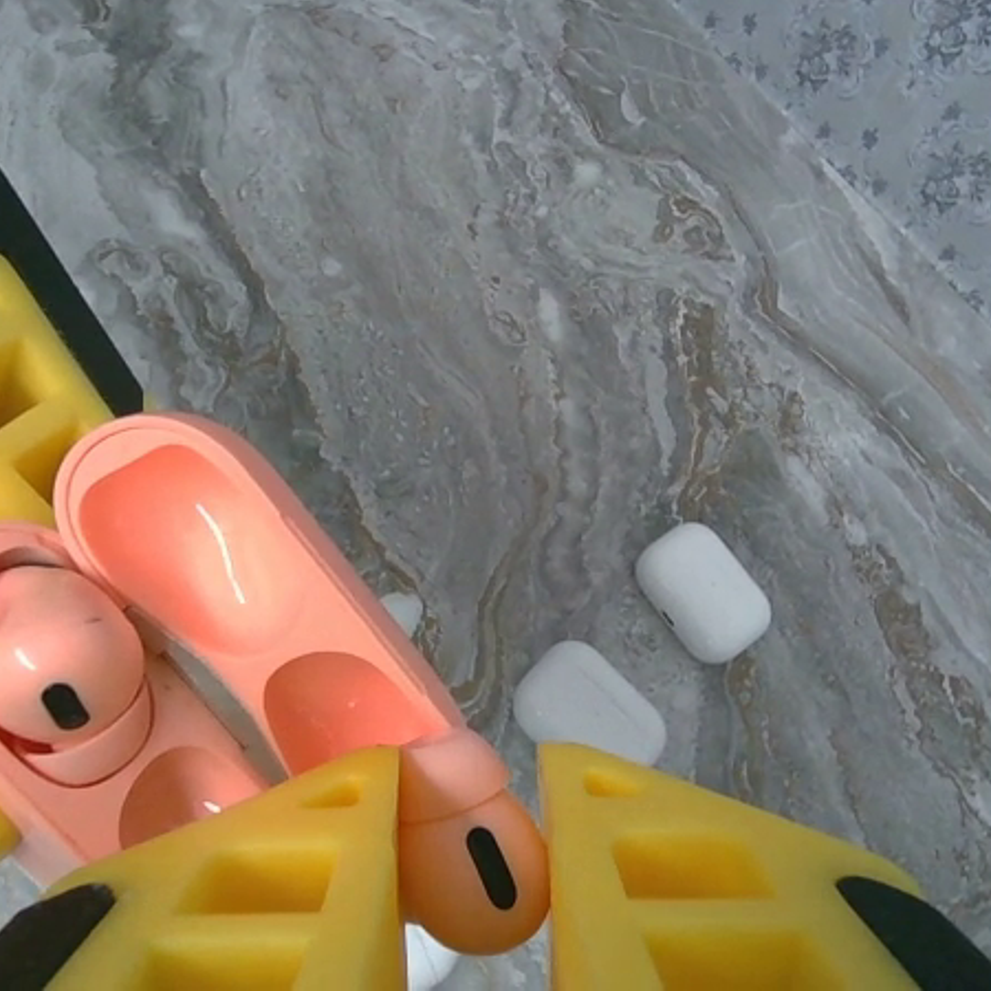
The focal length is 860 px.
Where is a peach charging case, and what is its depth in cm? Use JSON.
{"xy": [179, 518], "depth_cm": 8.9}
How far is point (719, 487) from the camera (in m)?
0.423
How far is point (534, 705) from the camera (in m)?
0.336
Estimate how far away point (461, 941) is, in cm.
8.3
